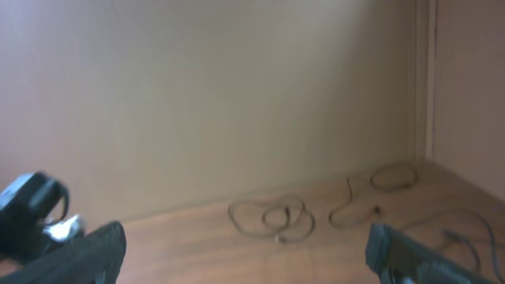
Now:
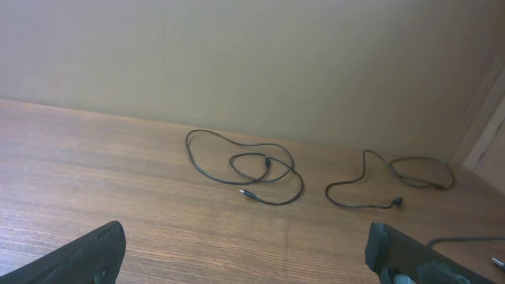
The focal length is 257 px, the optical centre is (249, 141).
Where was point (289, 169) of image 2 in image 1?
[301, 210]
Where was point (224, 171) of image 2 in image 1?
[261, 228]
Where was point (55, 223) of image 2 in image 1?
out of view
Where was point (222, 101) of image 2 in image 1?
[241, 177]
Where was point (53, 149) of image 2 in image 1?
[152, 252]
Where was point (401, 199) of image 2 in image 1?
[377, 207]
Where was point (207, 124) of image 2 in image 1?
[237, 195]
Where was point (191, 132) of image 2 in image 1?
[229, 206]
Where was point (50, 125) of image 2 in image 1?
[139, 236]
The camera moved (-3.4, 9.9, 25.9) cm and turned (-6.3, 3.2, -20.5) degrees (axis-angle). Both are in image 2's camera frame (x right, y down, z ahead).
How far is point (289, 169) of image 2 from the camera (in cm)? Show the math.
In image 1: (301, 210)
Lens distortion: small
Without the rotation = (301, 210) rotated by (6.3, -3.2, 20.5) degrees = (264, 191)
Shift in x = 264 − 289 = -25 px
Pixels from centre = 264 − 249 = 15 px
Depth = (focal length × move right − pixels from centre × move ahead) ÷ shift = (257 × (-3.4) − 15 × 25.9) ÷ (-25) = (-873.8 − 388.5) ÷ (-25) = -1262.3 ÷ (-25) = 50.5 cm
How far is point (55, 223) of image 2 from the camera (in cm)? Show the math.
In image 1: out of view, so can't triangulate
Depth ≈ 31.6 cm
